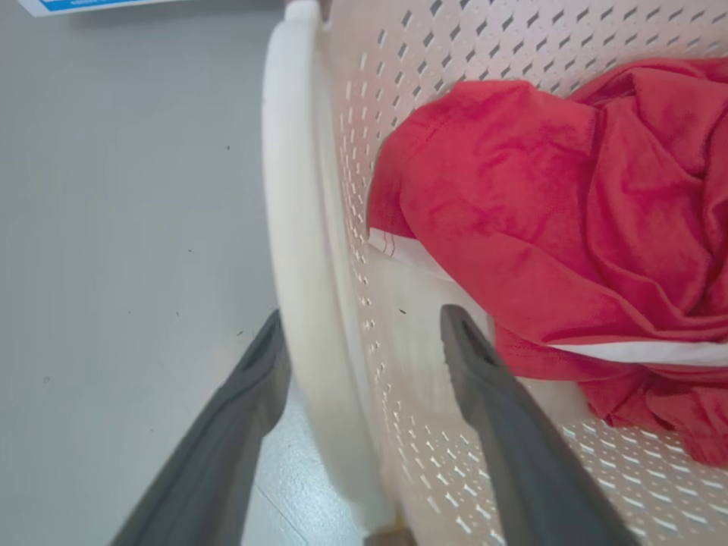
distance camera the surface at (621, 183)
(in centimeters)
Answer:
I'd say 18 centimeters.
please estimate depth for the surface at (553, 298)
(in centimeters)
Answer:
Around 18 centimeters.
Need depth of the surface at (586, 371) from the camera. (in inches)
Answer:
I'd say 7 inches.
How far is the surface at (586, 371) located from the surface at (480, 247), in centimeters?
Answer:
My estimate is 8 centimeters.
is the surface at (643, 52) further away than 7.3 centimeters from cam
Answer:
Yep
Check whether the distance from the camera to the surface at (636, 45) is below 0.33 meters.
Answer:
Yep
